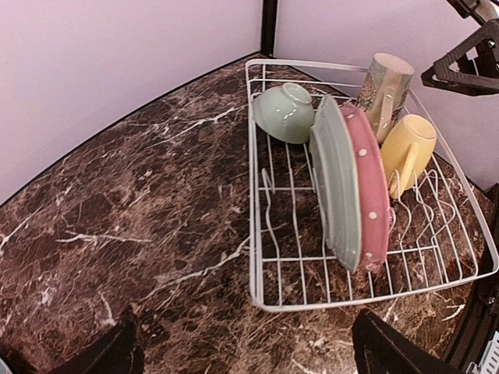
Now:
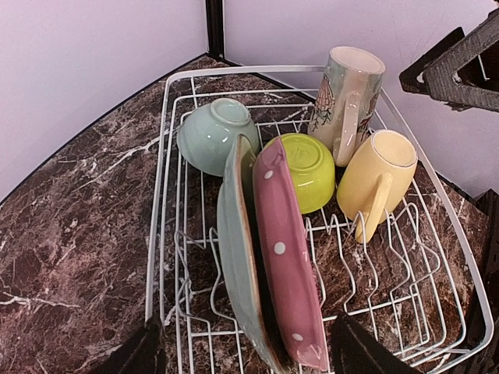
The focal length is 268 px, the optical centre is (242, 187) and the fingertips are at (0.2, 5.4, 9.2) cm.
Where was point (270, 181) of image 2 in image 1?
[352, 119]
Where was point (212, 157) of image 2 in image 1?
[279, 127]
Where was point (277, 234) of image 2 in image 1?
[361, 145]
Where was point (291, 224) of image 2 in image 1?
[369, 139]
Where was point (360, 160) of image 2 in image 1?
[395, 134]
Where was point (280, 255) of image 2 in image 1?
[363, 156]
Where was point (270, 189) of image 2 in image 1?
[352, 123]
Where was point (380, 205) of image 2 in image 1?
[409, 167]
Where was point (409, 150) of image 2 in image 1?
[431, 128]
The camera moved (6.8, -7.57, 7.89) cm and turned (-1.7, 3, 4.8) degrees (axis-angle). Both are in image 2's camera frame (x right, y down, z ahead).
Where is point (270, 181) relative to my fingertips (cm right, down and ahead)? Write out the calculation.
Match in image 1: (352, 119)
Lens distortion: too large to triangulate
Estimated depth ~ 15.7 cm
Right of the camera = (x - centre x) * depth / focal length = (270 - 242) * 15.7 / 268 = 1.6 cm
Down from the camera = (y - centre y) * depth / focal length = (181 - 187) * 15.7 / 268 = -0.4 cm
From the fingertips = (right, down, depth) - fingertips = (1.6, -0.4, 15.7) - (0.2, 5.4, 9.2) = (1.4, -5.8, 6.5) cm
Between the fingers? no
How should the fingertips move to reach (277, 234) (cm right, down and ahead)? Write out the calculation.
Match in image 1: (361, 145)
Lens distortion: large, but it mostly cancels out here
Without the rotation = (361, 145) rotated by (1.7, -3, -4.8) degrees = (341, 129)
Parallax in y = 129 - 234 = -105 px
Pixels from centre = 129 - 187 = -58 px
Depth = (focal length * move down - pixels from centre * move ahead) / parallax = (268 * (-7.57) - (-58) * 7.89) / (-105) = (-2028.76 - (-457.62)) / (-105) = -1571.14 / (-105) = 15.0 cm
Right of the camera = (x - centre x) * depth / focal length = (277 - 242) * 15.0 / 268 = 2.0 cm
Down from the camera = (y - centre y) * depth / focal length = (234 - 187) * 15.0 / 268 = 2.6 cm
From the fingertips = (right, down, depth) - fingertips = (2.0, 2.6, 15.0) - (0.2, 5.4, 9.2) = (1.8, -2.8, 5.8) cm
Between the fingers? no
